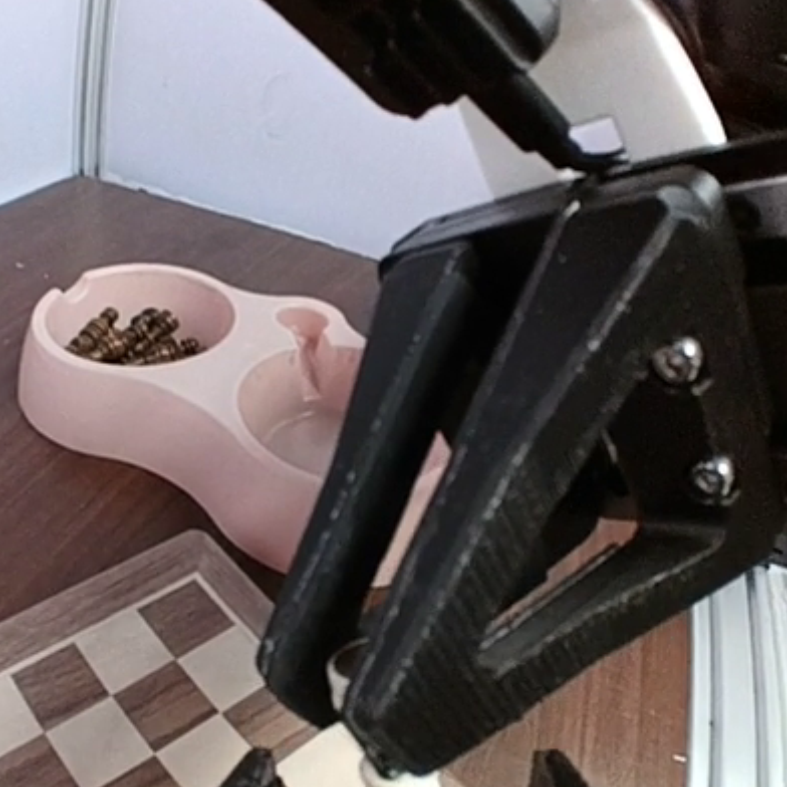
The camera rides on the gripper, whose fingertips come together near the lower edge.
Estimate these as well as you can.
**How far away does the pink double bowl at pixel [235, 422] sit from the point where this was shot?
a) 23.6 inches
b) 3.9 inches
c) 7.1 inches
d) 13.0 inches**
d) 13.0 inches

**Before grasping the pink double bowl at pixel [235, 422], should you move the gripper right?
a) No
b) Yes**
a) No

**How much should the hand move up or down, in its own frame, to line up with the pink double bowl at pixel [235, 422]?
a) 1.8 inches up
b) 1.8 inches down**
b) 1.8 inches down

